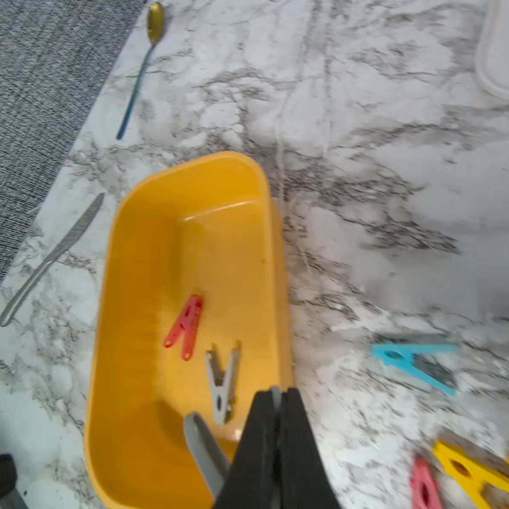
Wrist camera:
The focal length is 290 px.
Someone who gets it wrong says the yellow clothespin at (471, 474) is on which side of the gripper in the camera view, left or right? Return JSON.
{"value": "left"}

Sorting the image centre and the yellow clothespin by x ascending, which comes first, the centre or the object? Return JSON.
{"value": "the centre"}

